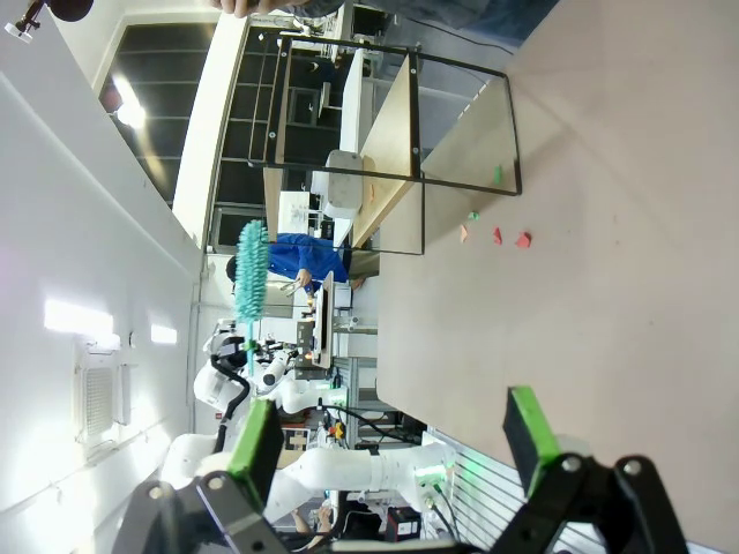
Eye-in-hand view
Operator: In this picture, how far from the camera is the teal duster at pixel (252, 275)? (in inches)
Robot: 41.7 in
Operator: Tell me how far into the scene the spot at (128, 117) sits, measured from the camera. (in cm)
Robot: 441.3 cm
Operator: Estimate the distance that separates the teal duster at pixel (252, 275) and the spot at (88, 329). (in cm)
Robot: 219.2 cm
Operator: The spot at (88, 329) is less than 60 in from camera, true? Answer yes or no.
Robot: no
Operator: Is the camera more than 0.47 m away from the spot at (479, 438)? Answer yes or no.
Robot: yes
